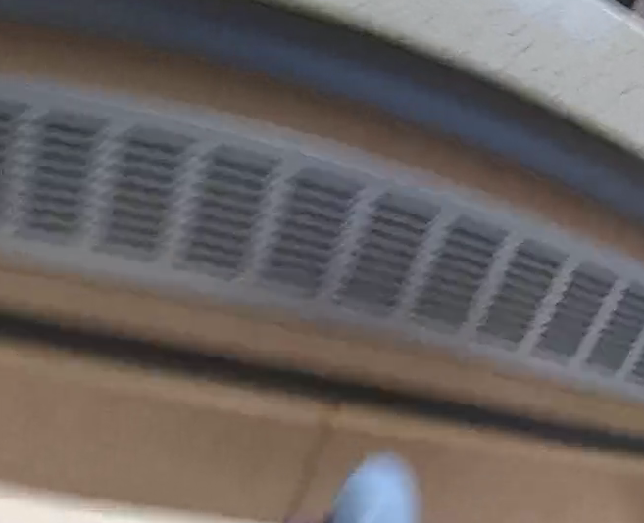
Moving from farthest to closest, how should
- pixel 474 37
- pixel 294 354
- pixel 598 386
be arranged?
1. pixel 598 386
2. pixel 294 354
3. pixel 474 37

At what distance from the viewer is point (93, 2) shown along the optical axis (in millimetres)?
214

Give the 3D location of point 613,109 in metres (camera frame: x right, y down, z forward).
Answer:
(0.121, -0.071, 0.234)

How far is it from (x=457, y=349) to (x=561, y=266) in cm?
6.8

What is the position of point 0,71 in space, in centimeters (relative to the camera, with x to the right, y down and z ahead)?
(-13.2, -8.4, 21.7)

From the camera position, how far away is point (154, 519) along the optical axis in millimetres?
312

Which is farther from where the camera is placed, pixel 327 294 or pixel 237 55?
pixel 327 294

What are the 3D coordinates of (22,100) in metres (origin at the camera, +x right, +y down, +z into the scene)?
(-0.124, -0.072, 0.223)

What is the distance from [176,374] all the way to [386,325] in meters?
0.107

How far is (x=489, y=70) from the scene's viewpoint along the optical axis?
0.729 feet

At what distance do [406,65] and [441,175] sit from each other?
52 millimetres

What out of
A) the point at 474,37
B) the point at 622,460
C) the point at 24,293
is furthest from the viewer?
the point at 622,460

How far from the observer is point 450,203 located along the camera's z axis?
0.269m

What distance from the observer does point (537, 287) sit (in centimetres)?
29.2

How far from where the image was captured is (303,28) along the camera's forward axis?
23.2 cm

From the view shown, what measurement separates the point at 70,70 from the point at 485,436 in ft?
0.952

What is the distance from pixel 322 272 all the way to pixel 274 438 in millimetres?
98

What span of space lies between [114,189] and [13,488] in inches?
7.27

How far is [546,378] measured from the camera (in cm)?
31.6

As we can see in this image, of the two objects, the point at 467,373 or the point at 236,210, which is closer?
the point at 236,210

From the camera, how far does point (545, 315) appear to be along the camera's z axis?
0.298 metres

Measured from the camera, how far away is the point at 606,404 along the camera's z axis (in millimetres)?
331

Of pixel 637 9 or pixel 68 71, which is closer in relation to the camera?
pixel 68 71
